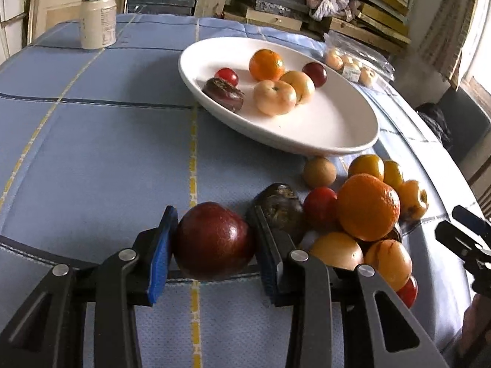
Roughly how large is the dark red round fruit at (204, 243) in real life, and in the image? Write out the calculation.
True size ≈ 3.7 cm
Opposite edges: (174, 257), (248, 224)
Apparent size = √((248 - 174)² + (257 - 224)²) = 81 px
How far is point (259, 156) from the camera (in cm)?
20.0
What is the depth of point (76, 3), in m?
0.867
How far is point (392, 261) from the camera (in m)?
0.098
